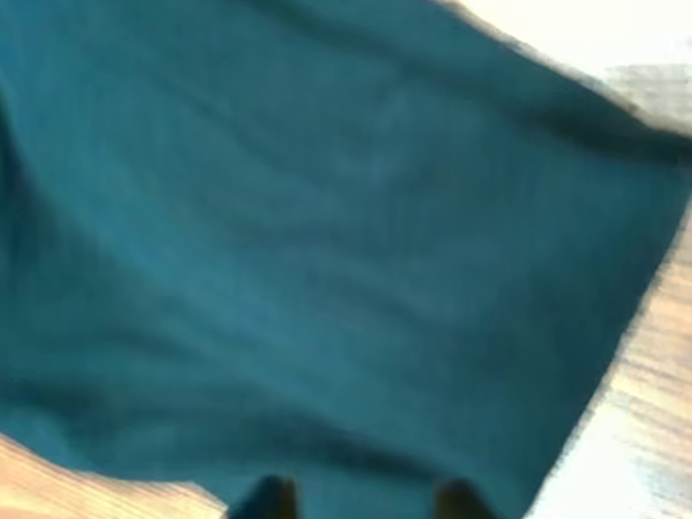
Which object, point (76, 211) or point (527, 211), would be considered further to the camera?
point (76, 211)

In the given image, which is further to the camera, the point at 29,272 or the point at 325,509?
the point at 29,272

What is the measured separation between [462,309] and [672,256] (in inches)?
2.33

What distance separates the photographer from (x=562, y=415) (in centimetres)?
19.4

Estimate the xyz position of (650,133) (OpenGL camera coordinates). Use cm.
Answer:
(7.9, 3.3, -17.0)

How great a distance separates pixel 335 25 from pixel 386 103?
2.8 centimetres

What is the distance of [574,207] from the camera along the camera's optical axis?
0.594 feet

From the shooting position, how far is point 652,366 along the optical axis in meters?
0.182

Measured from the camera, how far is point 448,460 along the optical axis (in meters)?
0.207

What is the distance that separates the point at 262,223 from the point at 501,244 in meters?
0.075

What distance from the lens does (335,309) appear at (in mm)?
208

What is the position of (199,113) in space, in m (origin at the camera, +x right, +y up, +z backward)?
(-0.047, 0.047, -0.214)

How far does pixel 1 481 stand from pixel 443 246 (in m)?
0.244

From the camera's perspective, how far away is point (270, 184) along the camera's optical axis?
210 millimetres

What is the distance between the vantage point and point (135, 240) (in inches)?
9.15

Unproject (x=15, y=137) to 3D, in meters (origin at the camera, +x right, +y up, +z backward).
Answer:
(-0.123, 0.045, -0.248)

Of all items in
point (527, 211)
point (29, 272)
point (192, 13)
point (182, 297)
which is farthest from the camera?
point (29, 272)

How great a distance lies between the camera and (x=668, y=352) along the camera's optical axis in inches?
7.05

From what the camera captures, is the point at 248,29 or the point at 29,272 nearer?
the point at 248,29

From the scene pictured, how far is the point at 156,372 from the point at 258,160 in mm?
92

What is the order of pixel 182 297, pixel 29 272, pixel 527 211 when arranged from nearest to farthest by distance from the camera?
1. pixel 527 211
2. pixel 182 297
3. pixel 29 272

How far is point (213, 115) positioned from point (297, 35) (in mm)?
37

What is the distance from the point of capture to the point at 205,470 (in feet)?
0.805
